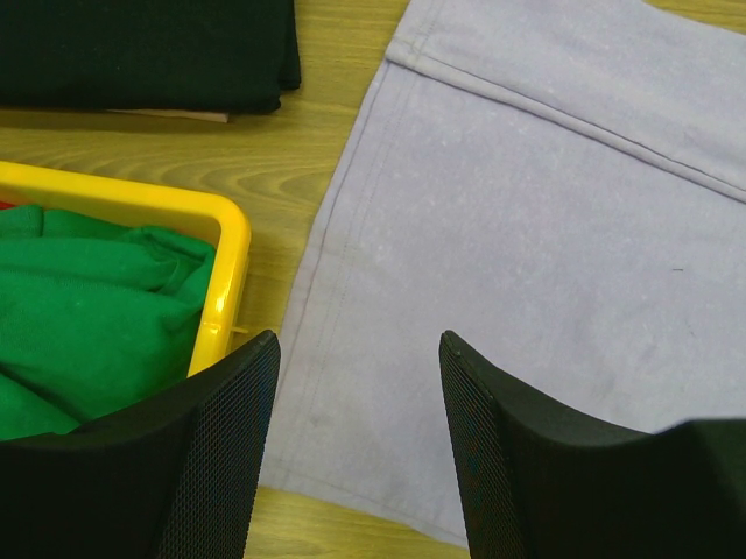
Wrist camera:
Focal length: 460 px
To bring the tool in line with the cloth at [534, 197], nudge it right.
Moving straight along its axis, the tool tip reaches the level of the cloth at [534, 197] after 14 cm.
